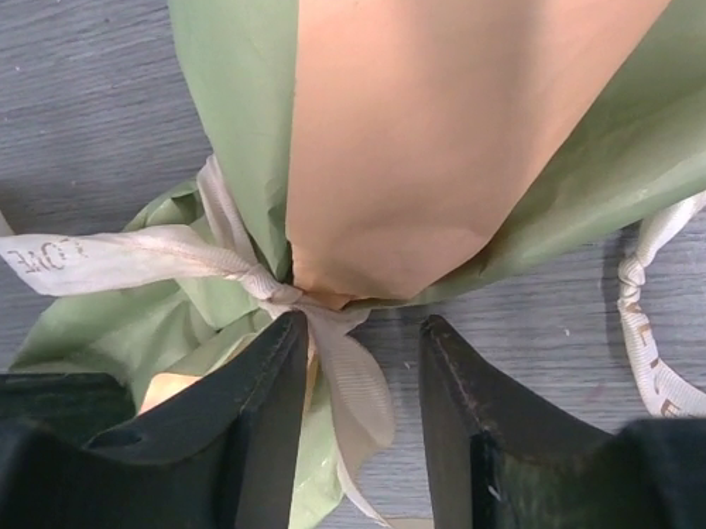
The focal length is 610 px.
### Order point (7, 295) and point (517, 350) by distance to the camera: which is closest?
Point (517, 350).

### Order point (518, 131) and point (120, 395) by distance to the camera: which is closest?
Point (518, 131).

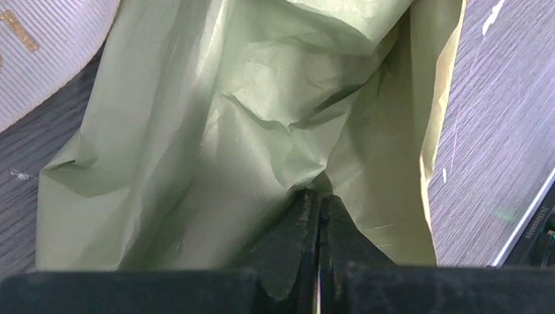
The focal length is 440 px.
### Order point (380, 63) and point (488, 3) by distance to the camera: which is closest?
Point (380, 63).

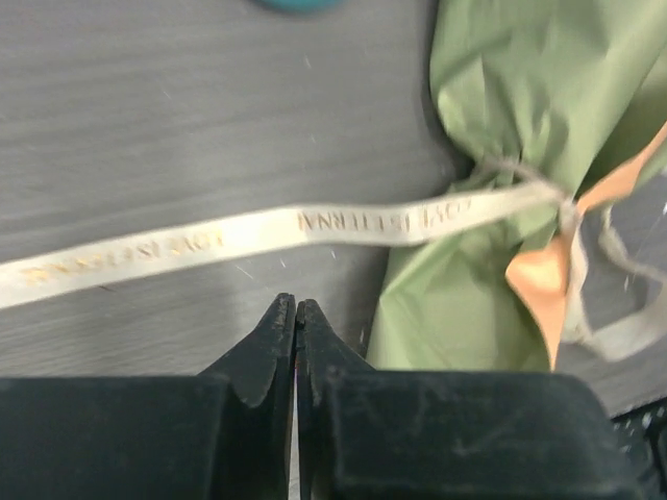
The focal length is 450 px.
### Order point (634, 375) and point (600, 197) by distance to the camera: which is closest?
Point (600, 197).

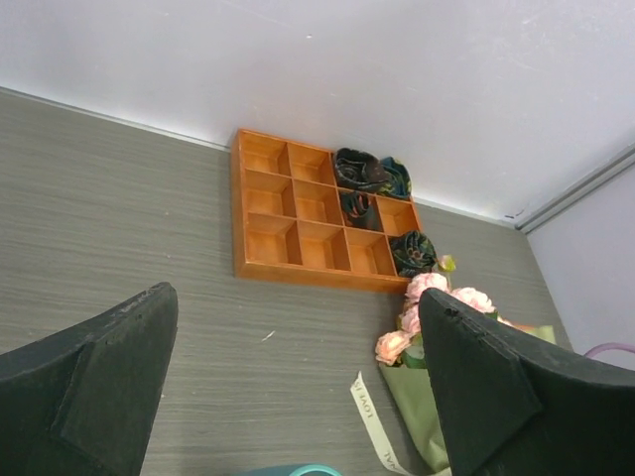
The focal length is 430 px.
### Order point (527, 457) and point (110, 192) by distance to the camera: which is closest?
Point (527, 457).

